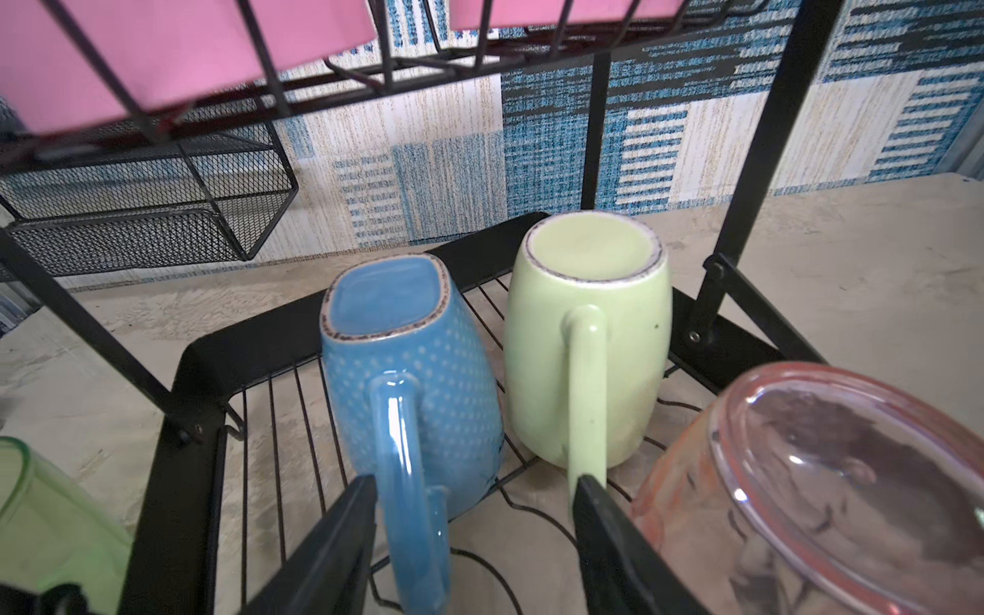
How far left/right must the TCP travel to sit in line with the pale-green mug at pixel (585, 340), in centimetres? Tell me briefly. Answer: I'd say 4.1 cm to the right.
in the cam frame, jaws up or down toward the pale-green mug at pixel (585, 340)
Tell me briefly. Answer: Go up to aim at the pale-green mug at pixel (585, 340).
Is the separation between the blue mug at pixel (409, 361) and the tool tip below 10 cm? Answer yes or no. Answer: Yes
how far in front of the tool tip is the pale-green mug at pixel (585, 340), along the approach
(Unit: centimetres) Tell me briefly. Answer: Close to 4.6 cm.
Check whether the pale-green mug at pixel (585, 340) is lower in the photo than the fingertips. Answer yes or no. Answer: No.
